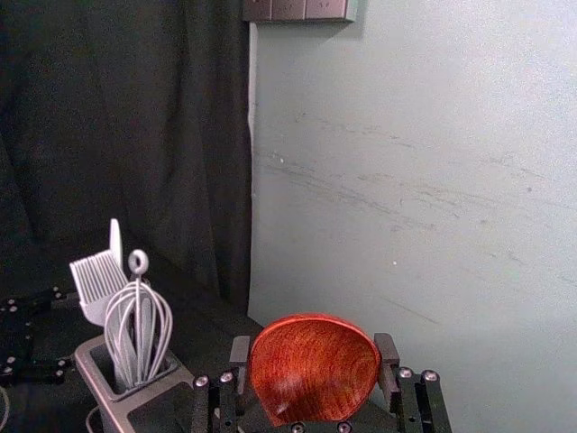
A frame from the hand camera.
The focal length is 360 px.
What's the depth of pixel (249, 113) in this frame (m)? about 0.851 metres
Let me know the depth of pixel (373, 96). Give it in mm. about 656 millimetres
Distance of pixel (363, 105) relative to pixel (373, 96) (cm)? about 2.6 centimetres
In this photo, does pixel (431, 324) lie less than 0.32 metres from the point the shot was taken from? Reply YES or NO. NO
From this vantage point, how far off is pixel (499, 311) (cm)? about 61.0 centimetres
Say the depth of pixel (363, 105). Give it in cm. about 67.4 centimetres
